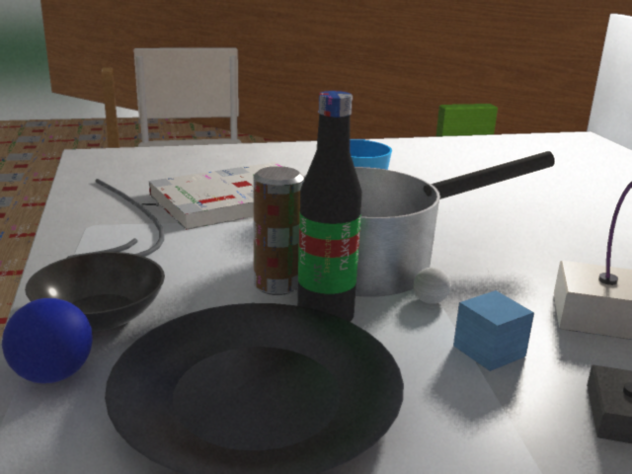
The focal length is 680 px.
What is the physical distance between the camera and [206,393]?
58.2 cm

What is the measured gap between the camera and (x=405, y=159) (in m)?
1.222

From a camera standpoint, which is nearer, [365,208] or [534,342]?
[534,342]

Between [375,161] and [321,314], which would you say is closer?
[321,314]

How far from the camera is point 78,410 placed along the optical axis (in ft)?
1.846

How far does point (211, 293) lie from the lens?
749 millimetres

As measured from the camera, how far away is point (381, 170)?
2.830 ft

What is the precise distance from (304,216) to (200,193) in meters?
0.348

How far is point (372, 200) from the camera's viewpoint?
2.890ft

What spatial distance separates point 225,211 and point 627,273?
1.647 feet

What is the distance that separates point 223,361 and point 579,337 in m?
0.359

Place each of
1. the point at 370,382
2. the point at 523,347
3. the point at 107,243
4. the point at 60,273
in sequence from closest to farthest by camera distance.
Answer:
the point at 370,382 < the point at 523,347 < the point at 60,273 < the point at 107,243

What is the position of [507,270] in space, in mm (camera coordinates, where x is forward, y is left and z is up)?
(828, -232, -40)

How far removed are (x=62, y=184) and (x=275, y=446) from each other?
26.69 inches

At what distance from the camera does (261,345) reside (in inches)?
25.65

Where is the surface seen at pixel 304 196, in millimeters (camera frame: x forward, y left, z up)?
(649, 11, 39)

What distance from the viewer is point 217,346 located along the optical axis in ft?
2.113
